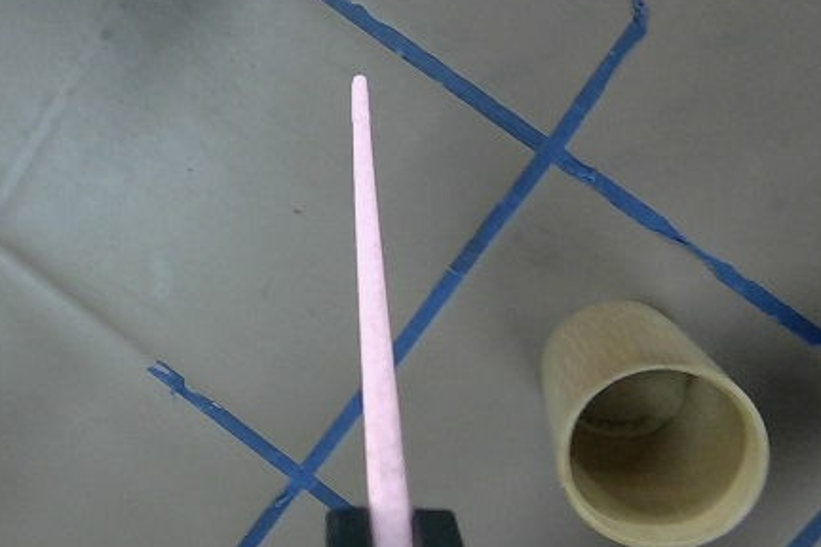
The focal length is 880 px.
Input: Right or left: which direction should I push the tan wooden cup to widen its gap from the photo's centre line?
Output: Right
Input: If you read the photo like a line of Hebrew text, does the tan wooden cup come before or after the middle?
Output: Before
